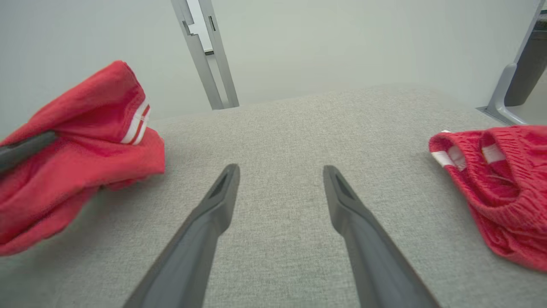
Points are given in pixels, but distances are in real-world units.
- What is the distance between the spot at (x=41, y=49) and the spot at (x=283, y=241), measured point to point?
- approximately 87.7 cm
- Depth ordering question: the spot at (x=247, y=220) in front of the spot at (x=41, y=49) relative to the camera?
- yes
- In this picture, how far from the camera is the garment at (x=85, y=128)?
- approximately 18.0 cm
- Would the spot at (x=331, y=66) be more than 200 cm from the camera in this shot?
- no
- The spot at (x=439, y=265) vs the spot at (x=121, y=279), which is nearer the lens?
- the spot at (x=439, y=265)
